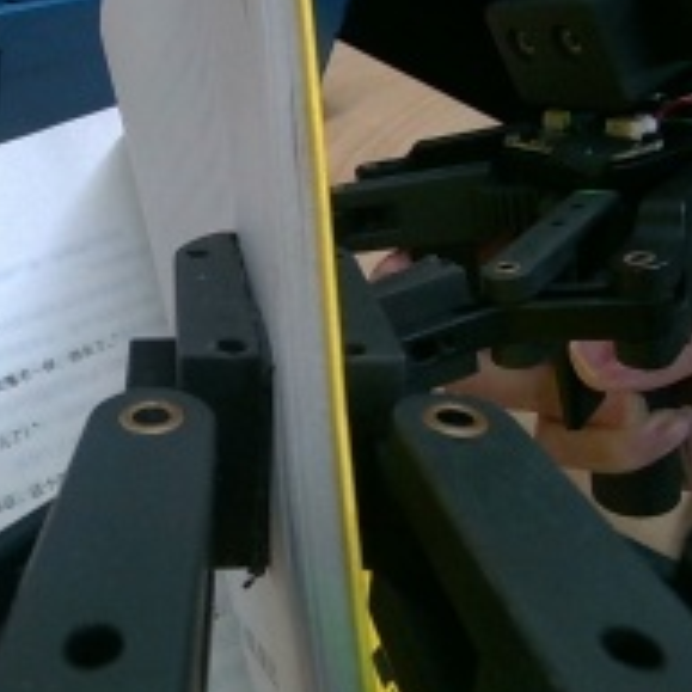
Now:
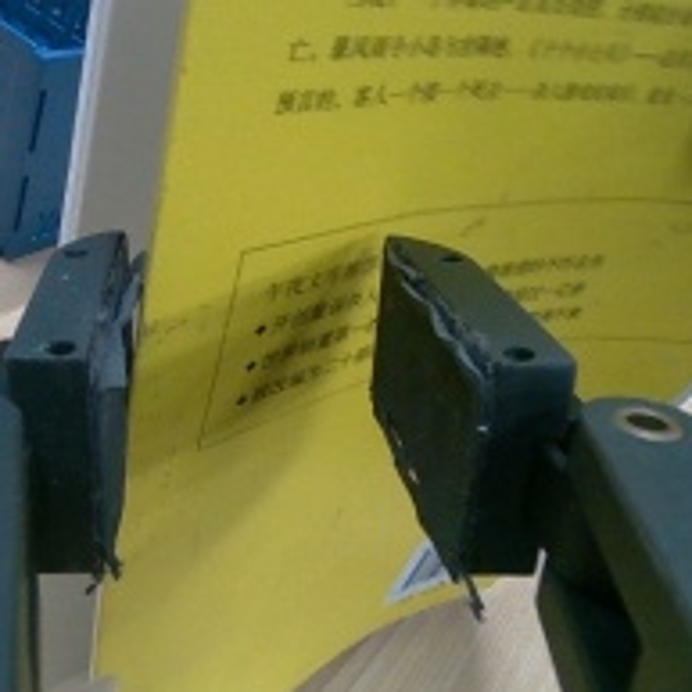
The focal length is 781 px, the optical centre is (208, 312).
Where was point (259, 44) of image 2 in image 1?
moved
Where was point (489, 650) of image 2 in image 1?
hidden
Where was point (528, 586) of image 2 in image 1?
hidden
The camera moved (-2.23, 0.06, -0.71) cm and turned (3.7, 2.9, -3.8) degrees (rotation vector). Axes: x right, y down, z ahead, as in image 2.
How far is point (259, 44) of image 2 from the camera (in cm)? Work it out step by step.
In image 1: it moved, so can't triangulate
Depth ~ 8.7 cm
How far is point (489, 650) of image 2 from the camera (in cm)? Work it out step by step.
In image 1: hidden, so can't triangulate
Depth ~ 24.2 cm
